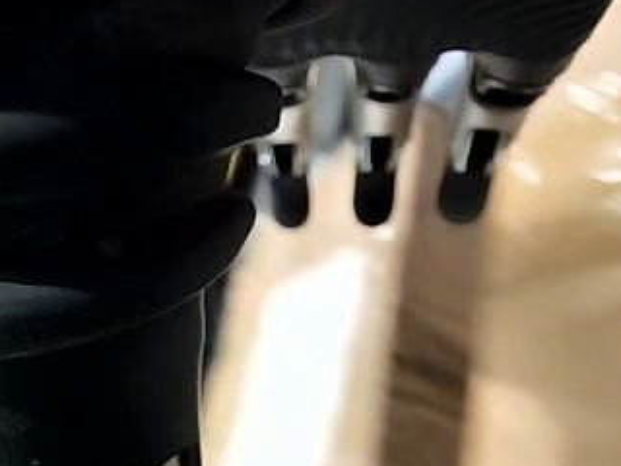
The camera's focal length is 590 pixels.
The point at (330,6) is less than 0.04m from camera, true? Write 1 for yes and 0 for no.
0
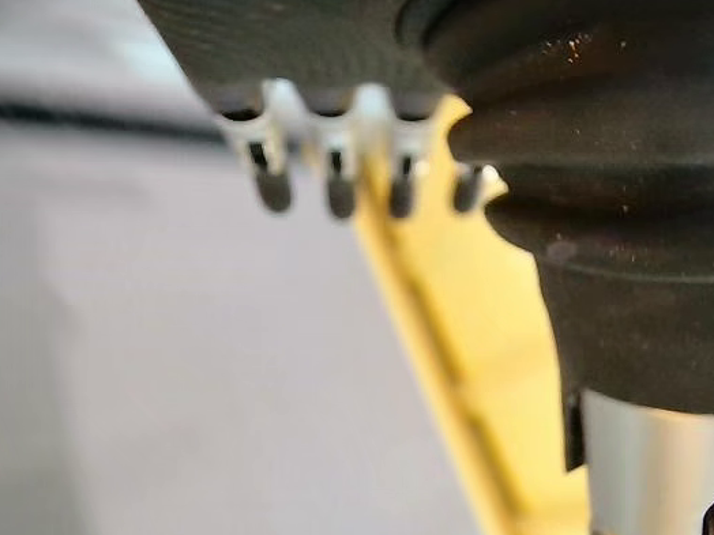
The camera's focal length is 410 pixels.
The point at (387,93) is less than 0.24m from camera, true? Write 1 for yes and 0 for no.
1
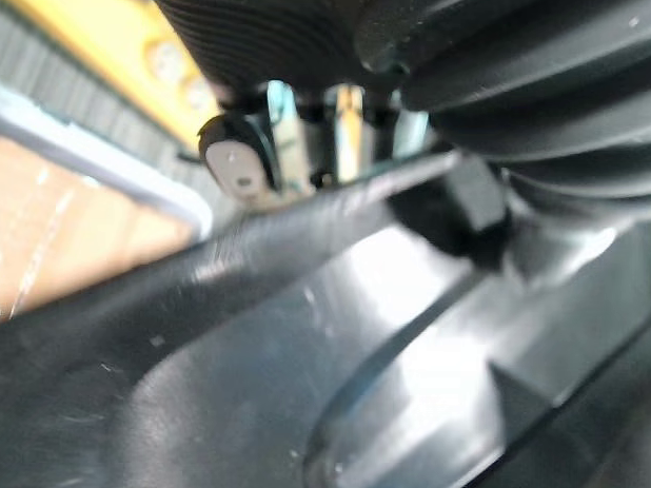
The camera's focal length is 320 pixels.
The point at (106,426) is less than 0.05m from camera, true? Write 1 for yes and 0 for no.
0
